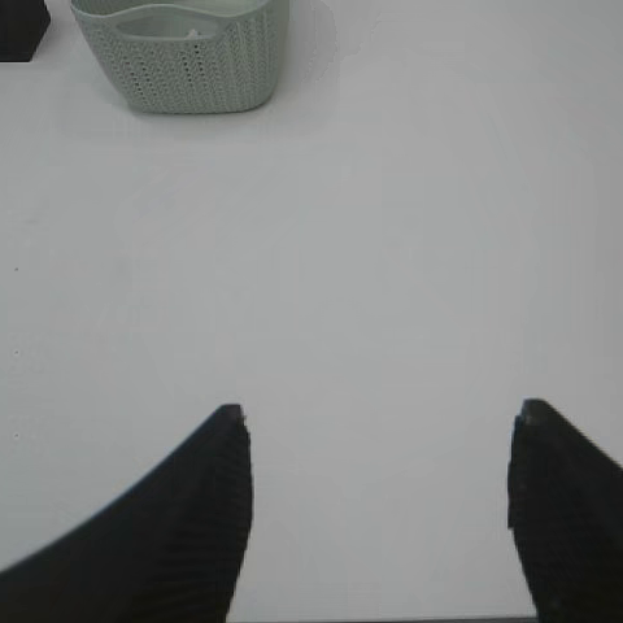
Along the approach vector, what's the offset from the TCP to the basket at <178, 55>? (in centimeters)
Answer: ~40.0 cm
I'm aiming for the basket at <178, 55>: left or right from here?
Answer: left
